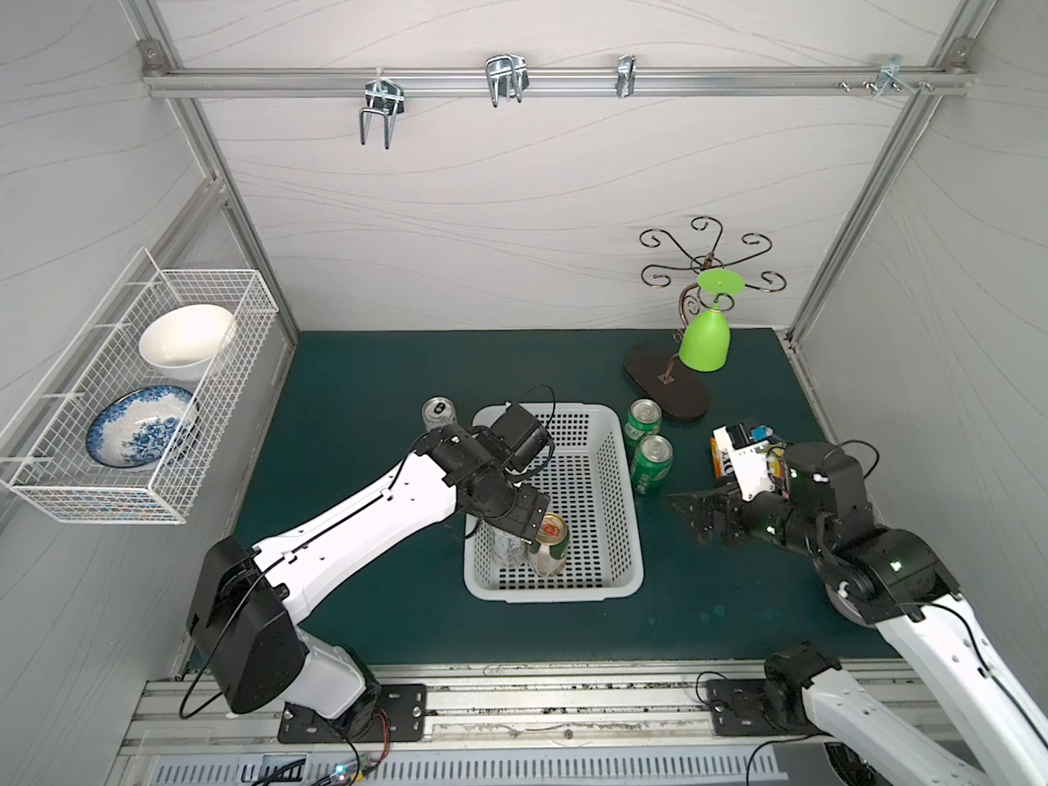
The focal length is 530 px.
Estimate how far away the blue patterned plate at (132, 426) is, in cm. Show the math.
True size ≈ 10.4 cm
Edges: (112, 466), (153, 385)
Apparent size = sqrt((153 - 112)^2 + (466 - 385)^2) = 91 px
Depth = focal length * true size / apparent size = 530 * 10.4 / 91 = 60.6 cm
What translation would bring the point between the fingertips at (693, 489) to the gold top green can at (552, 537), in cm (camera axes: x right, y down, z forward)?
-19.0, 9.0, 7.9
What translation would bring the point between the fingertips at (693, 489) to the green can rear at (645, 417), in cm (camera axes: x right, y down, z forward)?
-1.4, -8.3, 23.3
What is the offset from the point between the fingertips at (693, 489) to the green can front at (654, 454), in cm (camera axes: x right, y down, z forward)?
-1.0, -2.3, 18.1
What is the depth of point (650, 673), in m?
0.807
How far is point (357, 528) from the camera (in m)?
0.474
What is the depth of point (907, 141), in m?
0.908
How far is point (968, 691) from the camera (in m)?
0.432
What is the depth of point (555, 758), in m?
0.721
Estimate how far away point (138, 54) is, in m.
0.773
